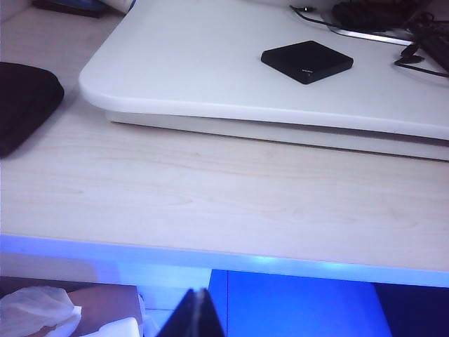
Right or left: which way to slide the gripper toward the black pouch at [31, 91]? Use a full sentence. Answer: From the hand's current position, the black pouch at [31, 91] is to the left.
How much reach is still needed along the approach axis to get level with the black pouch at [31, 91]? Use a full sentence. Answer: The fingertips would draw even with the black pouch at [31, 91] after a forward move of 27.5 cm.
